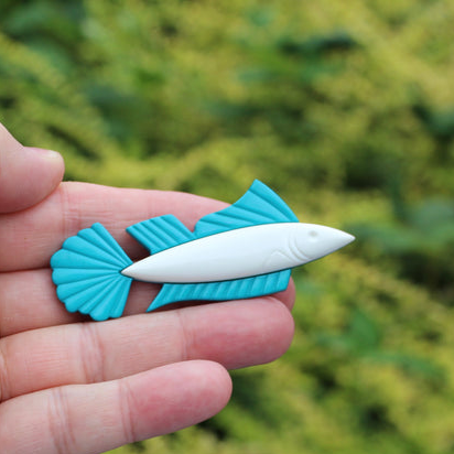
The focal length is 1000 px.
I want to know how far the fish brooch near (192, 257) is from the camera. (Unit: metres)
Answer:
About 0.267 metres.
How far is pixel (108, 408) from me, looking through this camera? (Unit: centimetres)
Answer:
About 25.2 centimetres.
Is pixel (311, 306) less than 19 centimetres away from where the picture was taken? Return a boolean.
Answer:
False
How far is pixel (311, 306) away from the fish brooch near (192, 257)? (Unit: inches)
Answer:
About 2.5 inches.
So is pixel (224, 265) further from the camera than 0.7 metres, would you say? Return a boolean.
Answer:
False
